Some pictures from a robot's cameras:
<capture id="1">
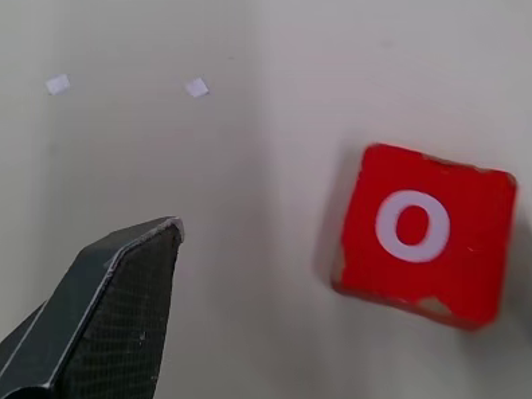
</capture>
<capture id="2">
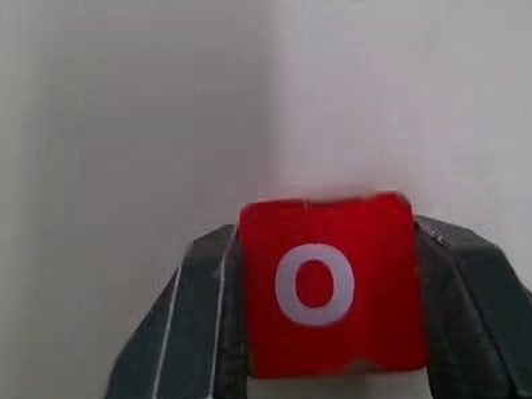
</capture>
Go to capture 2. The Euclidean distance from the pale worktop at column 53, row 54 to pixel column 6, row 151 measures 2.4 cm.
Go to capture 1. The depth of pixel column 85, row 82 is 12.5 cm.
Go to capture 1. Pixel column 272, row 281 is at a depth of 10.7 cm.
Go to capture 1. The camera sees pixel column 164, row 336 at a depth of 9.2 cm.
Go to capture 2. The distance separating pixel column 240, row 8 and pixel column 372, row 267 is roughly 6.5 cm.
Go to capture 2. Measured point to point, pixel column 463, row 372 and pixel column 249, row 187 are 5.7 cm apart.
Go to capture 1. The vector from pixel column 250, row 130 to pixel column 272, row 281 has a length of 3.5 cm.
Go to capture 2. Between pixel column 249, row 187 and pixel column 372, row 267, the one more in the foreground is pixel column 372, row 267.
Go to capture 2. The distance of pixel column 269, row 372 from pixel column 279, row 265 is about 1.8 cm.
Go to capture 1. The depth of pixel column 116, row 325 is 7.1 cm.
